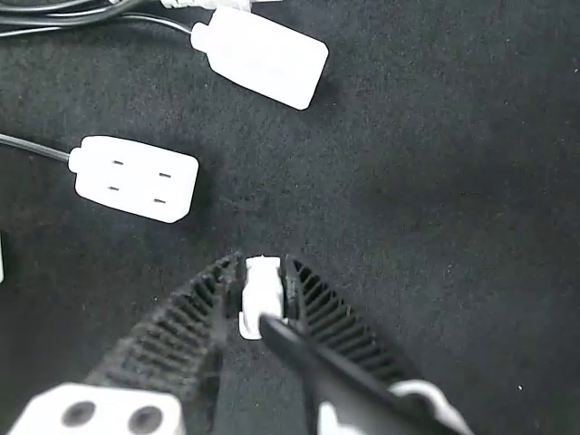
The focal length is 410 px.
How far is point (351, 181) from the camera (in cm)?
20.1
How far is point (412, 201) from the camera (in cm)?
20.3
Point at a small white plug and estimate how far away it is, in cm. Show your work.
Position in the image: (259, 291)
Opposite edges: (242, 297), (284, 297)
Size in the image = 284 - 242 = 42 px
Real size ≈ 1.2 cm
Distance from the camera = focal length · real size / size in the image = 410 · 1.2 / 42 = 11.7 cm
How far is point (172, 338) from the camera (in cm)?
9.3
